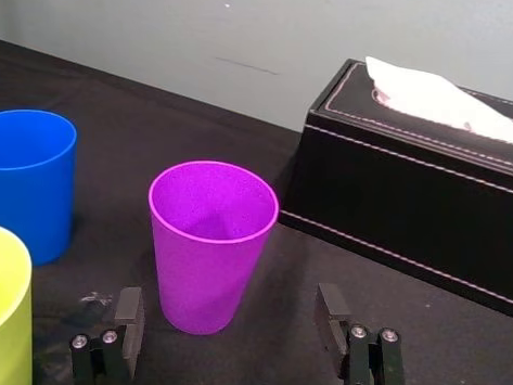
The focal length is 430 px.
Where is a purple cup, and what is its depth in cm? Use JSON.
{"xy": [214, 210], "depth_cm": 25.1}
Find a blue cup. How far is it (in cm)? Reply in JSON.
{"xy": [16, 155], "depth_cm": 27.3}
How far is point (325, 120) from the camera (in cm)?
26.9
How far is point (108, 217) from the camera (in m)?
0.31
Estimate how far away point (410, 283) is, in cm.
28.8
